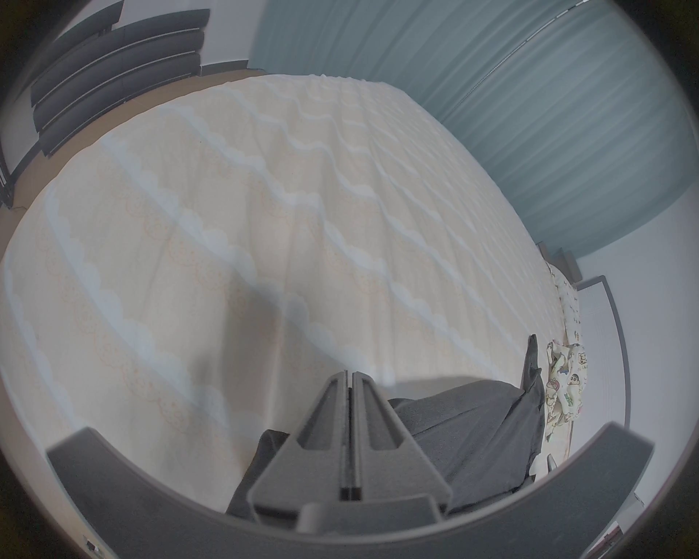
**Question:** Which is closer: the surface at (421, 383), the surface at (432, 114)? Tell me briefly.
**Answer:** Looks like the surface at (421, 383).

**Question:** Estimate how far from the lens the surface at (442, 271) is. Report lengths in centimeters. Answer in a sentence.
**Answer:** It's roughly 21.0 centimetres from the lens.

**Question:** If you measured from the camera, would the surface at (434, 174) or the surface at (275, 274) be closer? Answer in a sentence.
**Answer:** It's the surface at (275, 274).

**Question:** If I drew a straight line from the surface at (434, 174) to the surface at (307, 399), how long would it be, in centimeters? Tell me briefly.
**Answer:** Somewhere around 40.5 centimetres.

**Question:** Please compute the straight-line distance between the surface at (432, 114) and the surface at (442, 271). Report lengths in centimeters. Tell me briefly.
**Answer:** About 136.0 centimetres, straight-line.

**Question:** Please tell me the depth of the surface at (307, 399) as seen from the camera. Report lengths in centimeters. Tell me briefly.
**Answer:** Looks like 10.2 centimetres.

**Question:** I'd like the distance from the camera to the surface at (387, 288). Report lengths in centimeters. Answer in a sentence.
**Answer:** It's roughly 16.1 centimetres from the lens.

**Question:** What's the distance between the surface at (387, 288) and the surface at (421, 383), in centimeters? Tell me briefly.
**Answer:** Close to 8.8 centimetres.

